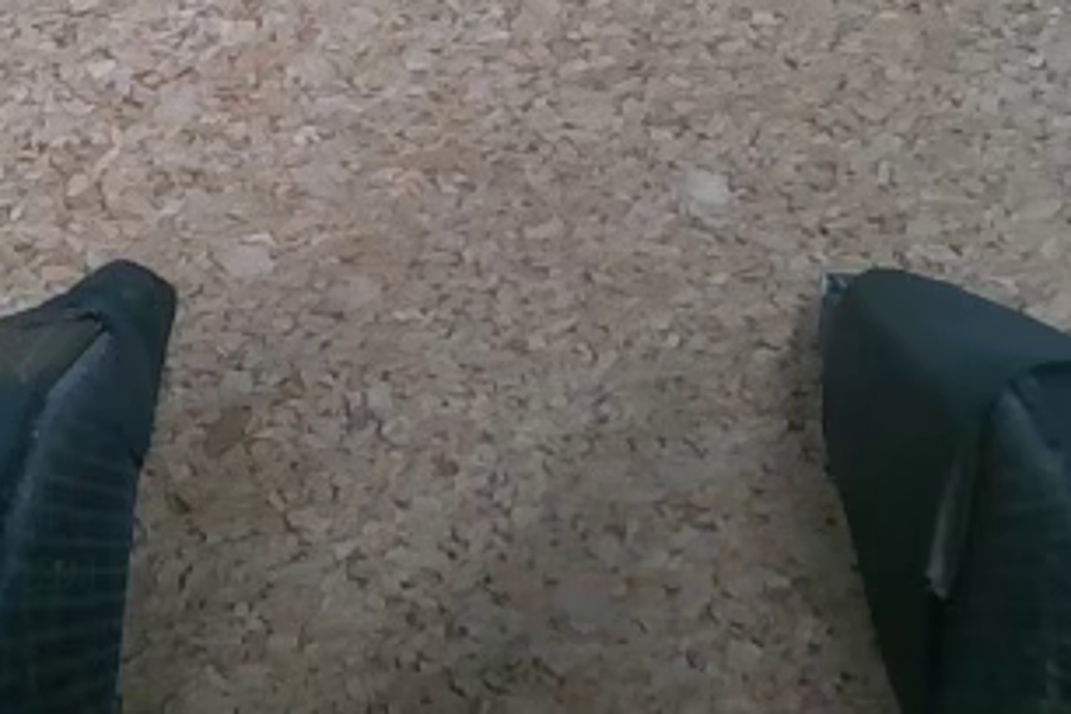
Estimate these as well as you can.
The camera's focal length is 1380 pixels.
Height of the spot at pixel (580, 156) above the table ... 0 in
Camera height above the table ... 4 in
